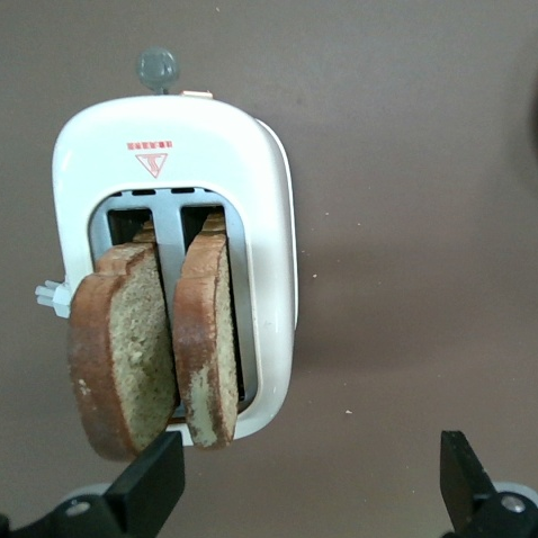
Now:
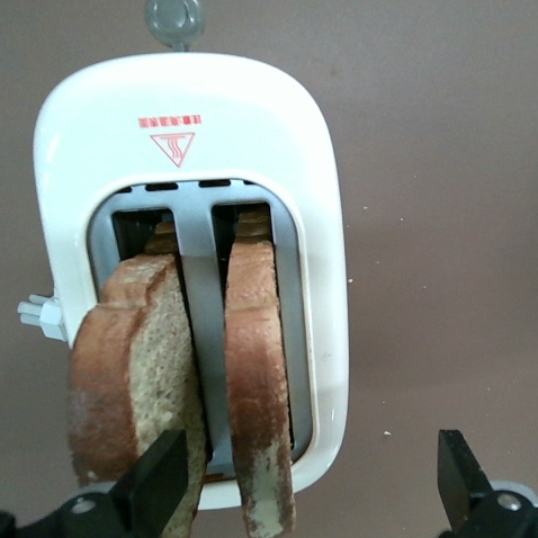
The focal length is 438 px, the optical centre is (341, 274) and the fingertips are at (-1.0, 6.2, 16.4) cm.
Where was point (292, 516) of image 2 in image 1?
[222, 426]
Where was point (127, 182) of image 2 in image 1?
[118, 189]
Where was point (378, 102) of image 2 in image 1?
[337, 126]
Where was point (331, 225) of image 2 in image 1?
[271, 223]
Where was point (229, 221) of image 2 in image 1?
[201, 220]
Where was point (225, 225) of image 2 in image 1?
[199, 224]
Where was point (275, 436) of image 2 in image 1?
[205, 361]
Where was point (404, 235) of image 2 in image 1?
[360, 238]
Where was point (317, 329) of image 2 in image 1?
[260, 302]
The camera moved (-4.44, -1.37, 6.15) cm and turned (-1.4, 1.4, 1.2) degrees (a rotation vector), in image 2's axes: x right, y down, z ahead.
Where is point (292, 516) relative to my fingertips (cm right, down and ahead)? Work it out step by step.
Same point in image 1: (222, 426)
Lens distortion: small
Corrected for the turn = (222, 426) rotated by (1.4, -1.4, -1.2) degrees = (215, 418)
Disparity in y = 418 - 516 = -98 px
Pixels from centre = 418 - 274 = 144 px
Depth = (focal length · move down - pixels from centre · move ahead) / disparity = (438 · (-1.37) - 144 · 6.15) / (-98) = (-600.06 - 885.6) / (-98) = -1485.66 / (-98) = 15.2 cm
Right of the camera = (x - centre x) · depth / focal length = (292 - 341) · 15.2 / 438 = -1.7 cm
Down from the camera = (y - centre y) · depth / focal length = (516 - 274) · 15.2 / 438 = 8.4 cm
From the fingertips = (right, down, depth) - fingertips = (-1.7, 8.4, 15.2) - (-1.0, 6.2, 16.4) = (-0.7, 2.2, -1.2) cm
Between the fingers? no
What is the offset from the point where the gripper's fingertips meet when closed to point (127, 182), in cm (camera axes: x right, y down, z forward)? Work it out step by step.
Same point in image 1: (118, 189)
Lens distortion: small
Corrected for the turn = (118, 189) rotated by (1.4, -1.4, -1.2) degrees = (101, 182)
Disparity in x = 101 - 127 = -26 px
Pixels from centre = 101 - 341 = -240 px
Depth = (focal length · move right - pixels from centre · move ahead) / disparity = (438 · (-4.44) - (-240) · 6.15) / (-26) = (-1944.72 - (-1476)) / (-26) = -468.72 / (-26) = 18.0 cm
Right of the camera = (x - centre x) · depth / focal length = (127 - 341) · 18.0 / 438 = -8.8 cm
Down from the camera = (y - centre y) · depth / focal length = (182 - 274) · 18.0 / 438 = -3.8 cm
From the fingertips = (right, down, depth) - fingertips = (-8.8, -3.8, 18.0) - (-1.0, 6.2, 16.4) = (-7.8, -10.0, 1.6) cm
Between the fingers? no
